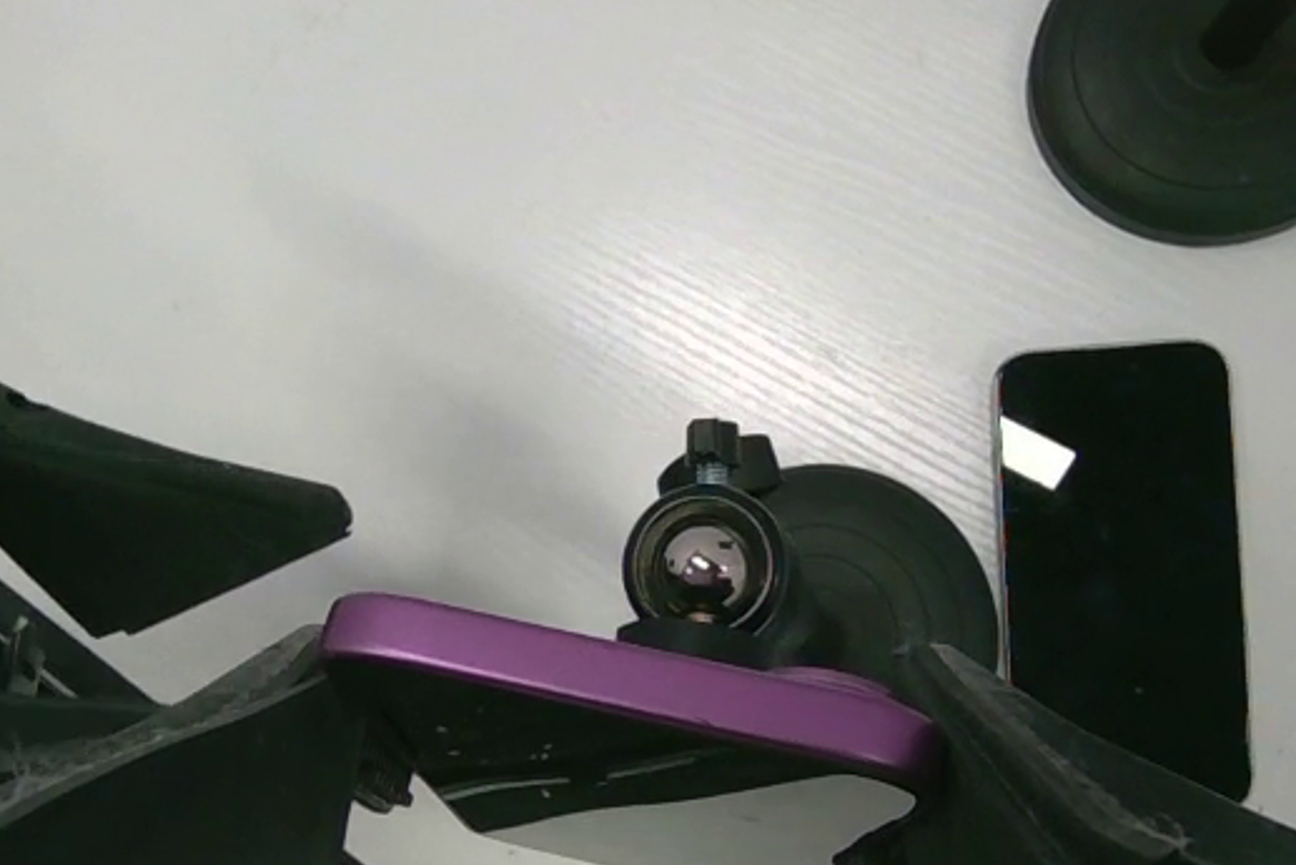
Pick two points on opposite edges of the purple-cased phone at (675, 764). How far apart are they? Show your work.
Real size ~ 6.2 cm
Opposite edges: (370, 710), (911, 806)
Apparent size = sqrt((911 - 370)**2 + (806 - 710)**2) = 549 px
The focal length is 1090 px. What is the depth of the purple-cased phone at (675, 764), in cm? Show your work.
Depth = focal length * real size / apparent size = 1090 * 6.2 / 549 = 12.3 cm
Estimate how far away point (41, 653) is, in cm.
43.3
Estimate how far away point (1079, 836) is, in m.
0.08
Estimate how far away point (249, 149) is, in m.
0.43
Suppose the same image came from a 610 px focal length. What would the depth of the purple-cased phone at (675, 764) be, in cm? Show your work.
Depth = focal length * real size / apparent size = 610 * 6.2 / 549 = 6.9 cm
